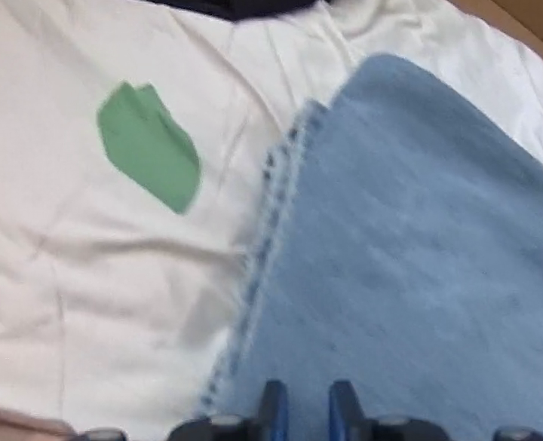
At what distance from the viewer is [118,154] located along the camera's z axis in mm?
276

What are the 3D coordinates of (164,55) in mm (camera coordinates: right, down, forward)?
(-64, -98, 323)

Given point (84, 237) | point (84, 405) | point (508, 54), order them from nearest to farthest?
point (84, 405) < point (84, 237) < point (508, 54)

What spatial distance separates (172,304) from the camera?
248 mm

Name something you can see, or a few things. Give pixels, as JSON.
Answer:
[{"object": "folded light-blue denim garment", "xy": [422, 259]}]

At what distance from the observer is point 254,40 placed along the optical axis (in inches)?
14.07

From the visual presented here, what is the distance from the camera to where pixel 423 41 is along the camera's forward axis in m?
0.472

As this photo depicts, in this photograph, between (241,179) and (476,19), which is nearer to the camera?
(241,179)

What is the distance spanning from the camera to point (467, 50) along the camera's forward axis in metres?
0.495

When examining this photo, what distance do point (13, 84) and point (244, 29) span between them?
0.503 feet

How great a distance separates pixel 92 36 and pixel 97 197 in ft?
0.383

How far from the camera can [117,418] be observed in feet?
0.702

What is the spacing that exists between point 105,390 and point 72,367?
17 millimetres

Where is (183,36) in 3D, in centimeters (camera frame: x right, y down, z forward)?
(-5.5, -11.4, 33.7)

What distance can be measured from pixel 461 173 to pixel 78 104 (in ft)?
0.649

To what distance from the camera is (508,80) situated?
19.39 inches

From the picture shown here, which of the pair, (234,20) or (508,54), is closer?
(234,20)

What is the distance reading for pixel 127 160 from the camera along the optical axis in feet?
0.903
